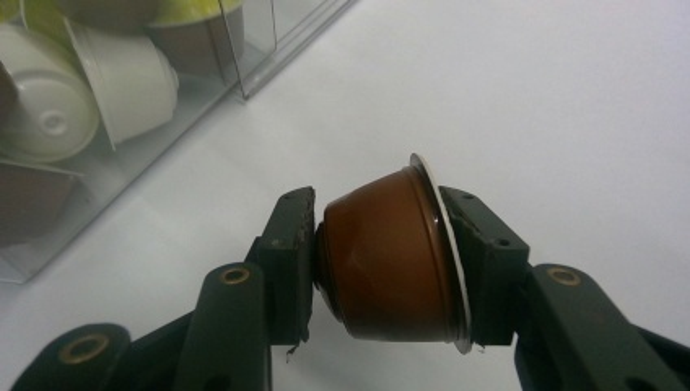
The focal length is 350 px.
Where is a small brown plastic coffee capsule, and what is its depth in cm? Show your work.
Location: (389, 266)
Edge pixels: (318, 285), (457, 249)
Span in the image = √((457 − 318)² + (285 − 249)²) = 144 px
Real span ≈ 3.4 cm
Distance from the camera = focal length × real span ÷ span in the image = 350 × 3.4 ÷ 144 = 8.3 cm
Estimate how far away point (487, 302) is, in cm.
7.4
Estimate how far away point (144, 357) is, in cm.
6.1
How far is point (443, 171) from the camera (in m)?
0.18
